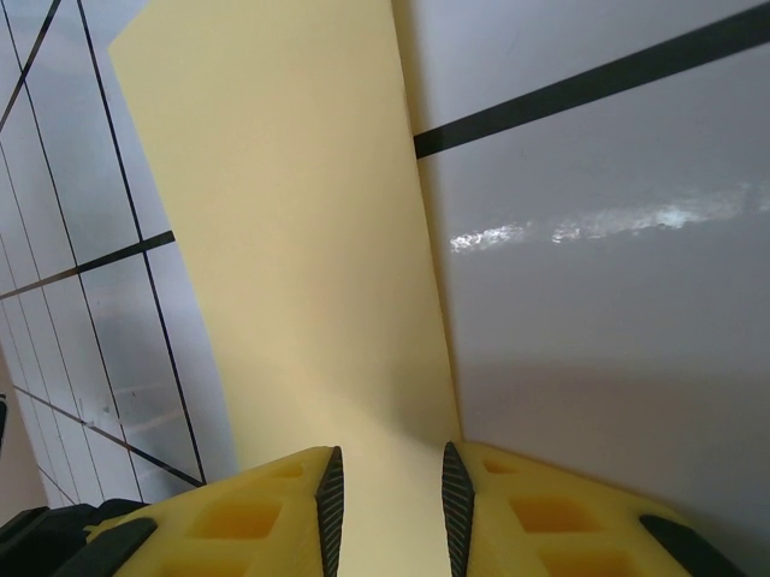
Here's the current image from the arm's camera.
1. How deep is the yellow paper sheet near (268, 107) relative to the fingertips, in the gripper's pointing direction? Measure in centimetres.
Approximately 4.7 cm
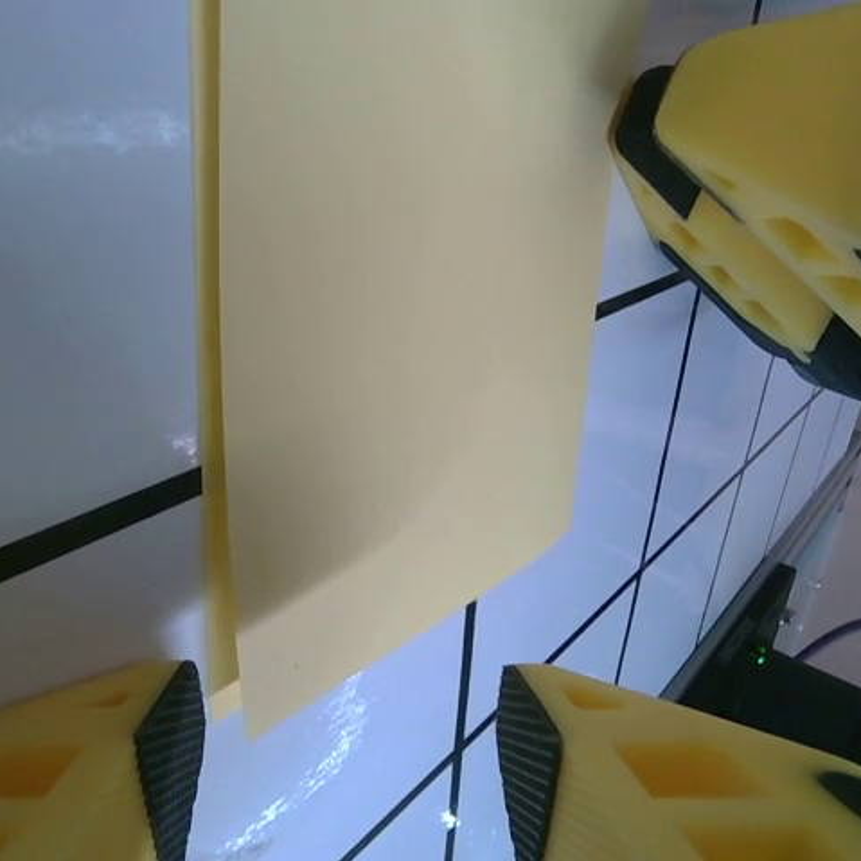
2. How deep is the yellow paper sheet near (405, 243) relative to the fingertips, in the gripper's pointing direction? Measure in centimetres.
Approximately 3.4 cm
